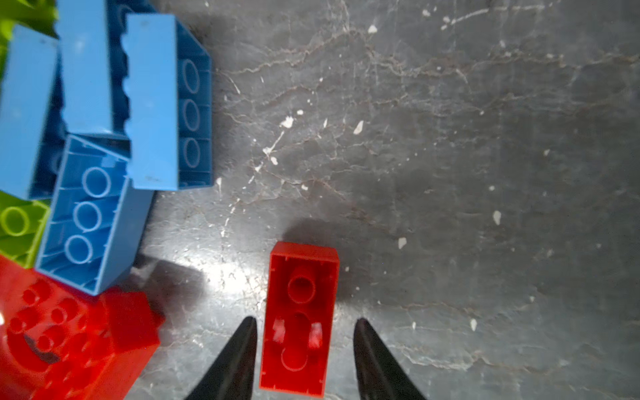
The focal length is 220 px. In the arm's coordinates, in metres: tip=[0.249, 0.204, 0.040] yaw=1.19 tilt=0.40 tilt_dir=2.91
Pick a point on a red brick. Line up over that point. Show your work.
Red brick: pixel (301, 287)
Where the gripper would land: (306, 312)
Error right in the picture ≈ -0.003 m
Error up in the picture ≈ 0.011 m
Picture right, in the arm's axes = (cos(yaw), sin(yaw)) = (cos(1.19), sin(1.19)) = (0.372, 0.928)
Picture up, in the arm's axes = (-sin(yaw), cos(yaw)) = (-0.928, 0.372)
Move = error right × picture right + error up × picture up = -0.003 × (0.372, 0.928) + 0.011 × (-0.928, 0.372) = (-0.011, 0.001) m
Goal = tip + move = (0.249, 0.204) + (-0.011, 0.001) = (0.238, 0.205) m
Distance to move = √((-0.011)² + 0.001²) = 0.011 m
Lined up before moving (within 0.02 m)? 0.011 < 0.02, so yes
